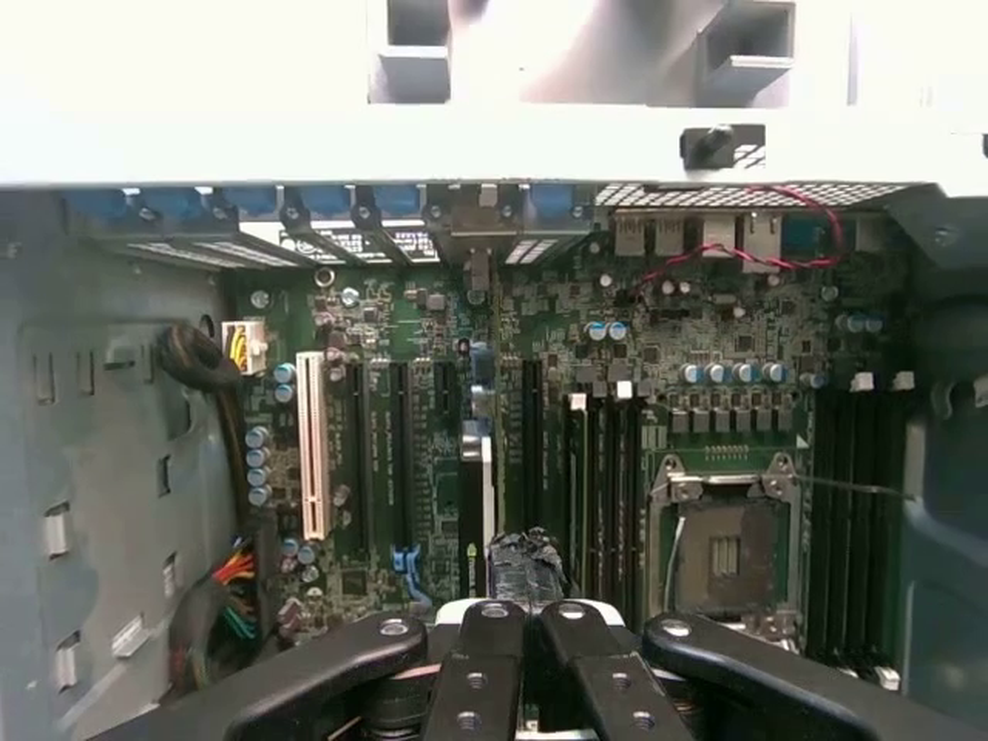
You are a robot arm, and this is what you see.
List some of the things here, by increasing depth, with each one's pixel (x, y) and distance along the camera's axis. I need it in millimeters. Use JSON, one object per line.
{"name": "black cable bundle", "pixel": [184, 352], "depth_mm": 220}
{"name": "white PCI slot", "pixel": [312, 409], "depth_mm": 274}
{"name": "blue capacitor", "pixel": [283, 374], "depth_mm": 278}
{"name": "blue capacitor", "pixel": [255, 476], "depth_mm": 280}
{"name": "blue capacitor", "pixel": [255, 457], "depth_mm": 280}
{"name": "blue capacitor", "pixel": [596, 331], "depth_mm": 280}
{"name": "blue capacitor", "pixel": [257, 437], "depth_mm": 280}
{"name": "blue capacitor", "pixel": [258, 496], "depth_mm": 281}
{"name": "blue capacitor", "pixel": [715, 372], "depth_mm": 284}
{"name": "blue capacitor", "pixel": [690, 374], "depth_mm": 285}
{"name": "blue capacitor", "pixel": [306, 553], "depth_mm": 285}
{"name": "blue capacitor", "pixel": [743, 372], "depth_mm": 286}
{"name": "blue capacitor", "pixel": [774, 372], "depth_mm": 286}
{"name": "blue plastic clip", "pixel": [405, 562], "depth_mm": 287}
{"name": "green computer motherboard", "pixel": [661, 431], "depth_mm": 294}

